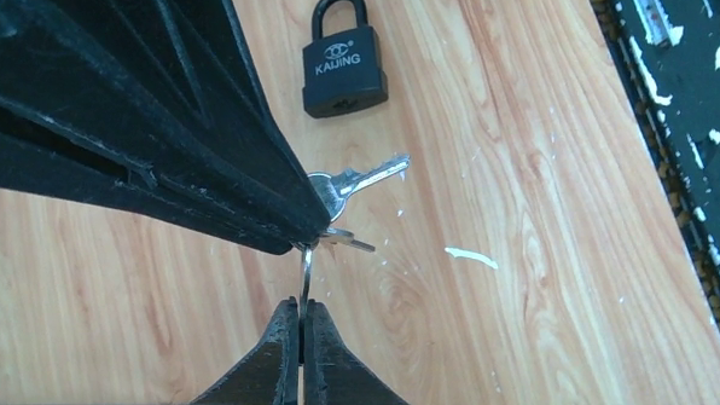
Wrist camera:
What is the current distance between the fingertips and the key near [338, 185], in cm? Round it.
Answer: 4
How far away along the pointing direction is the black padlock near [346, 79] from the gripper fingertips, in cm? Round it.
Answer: 22
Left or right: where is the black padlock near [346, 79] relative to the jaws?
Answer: right
